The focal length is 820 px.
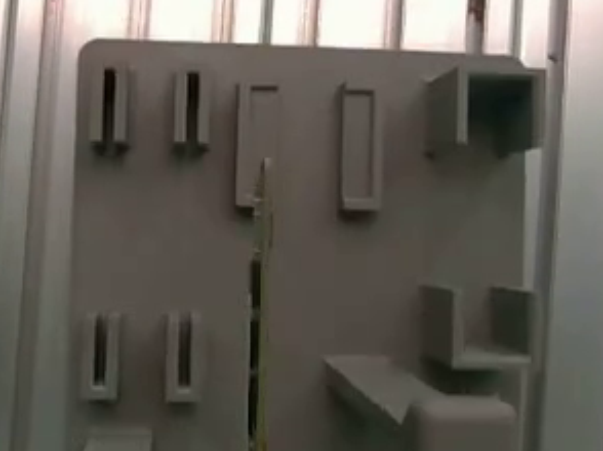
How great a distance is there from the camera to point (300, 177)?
373 millimetres

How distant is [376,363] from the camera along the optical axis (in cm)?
37.1

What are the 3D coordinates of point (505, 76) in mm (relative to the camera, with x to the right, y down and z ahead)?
(84, -62, 350)

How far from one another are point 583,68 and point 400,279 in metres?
0.135

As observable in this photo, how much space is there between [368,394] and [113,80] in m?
0.169

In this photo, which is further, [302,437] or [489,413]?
[302,437]

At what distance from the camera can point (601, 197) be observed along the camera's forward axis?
0.403 metres

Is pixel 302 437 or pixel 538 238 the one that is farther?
pixel 538 238

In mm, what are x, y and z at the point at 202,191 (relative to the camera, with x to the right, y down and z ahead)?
(-46, -15, 366)

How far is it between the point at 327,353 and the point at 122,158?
128 mm

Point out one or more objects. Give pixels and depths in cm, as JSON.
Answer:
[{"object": "grey fixture block", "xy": [163, 247], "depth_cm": 36.3}]

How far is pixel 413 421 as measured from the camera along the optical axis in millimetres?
244

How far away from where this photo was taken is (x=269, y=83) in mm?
360

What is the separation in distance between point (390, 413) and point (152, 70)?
186mm

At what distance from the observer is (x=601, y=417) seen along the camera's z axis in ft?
1.316

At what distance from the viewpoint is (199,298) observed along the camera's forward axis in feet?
1.199

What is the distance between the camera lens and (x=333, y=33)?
15.13 inches

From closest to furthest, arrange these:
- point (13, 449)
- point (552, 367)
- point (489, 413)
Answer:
point (489, 413), point (13, 449), point (552, 367)
